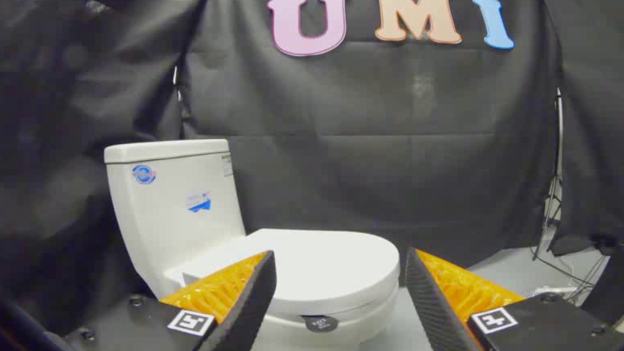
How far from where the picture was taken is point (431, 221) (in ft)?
2.918

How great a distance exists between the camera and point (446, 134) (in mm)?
818

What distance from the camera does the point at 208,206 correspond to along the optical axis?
25.31 inches

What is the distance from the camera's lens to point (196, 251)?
0.581 metres

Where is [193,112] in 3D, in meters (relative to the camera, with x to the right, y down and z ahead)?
(-0.445, -0.257, 0.891)

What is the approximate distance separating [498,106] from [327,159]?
677 millimetres

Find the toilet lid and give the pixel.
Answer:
(324, 268)

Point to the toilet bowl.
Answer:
(316,345)

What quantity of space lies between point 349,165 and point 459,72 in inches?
22.04

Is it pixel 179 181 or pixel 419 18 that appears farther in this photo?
pixel 419 18

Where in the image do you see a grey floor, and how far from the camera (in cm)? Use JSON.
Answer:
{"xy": [511, 268], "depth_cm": 83.2}

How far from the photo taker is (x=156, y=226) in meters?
0.495

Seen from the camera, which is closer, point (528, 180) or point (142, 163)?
point (142, 163)

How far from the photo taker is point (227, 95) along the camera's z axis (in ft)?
2.903

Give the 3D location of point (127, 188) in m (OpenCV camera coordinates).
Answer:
(-0.372, 0.038, 0.438)

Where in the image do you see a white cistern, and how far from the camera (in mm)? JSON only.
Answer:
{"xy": [175, 200], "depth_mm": 550}

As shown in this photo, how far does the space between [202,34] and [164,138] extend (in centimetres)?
49.1

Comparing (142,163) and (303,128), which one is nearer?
(142,163)

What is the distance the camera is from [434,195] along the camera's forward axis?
2.843 ft

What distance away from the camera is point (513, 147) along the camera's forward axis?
79.5 cm

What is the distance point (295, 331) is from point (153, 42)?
99.0cm
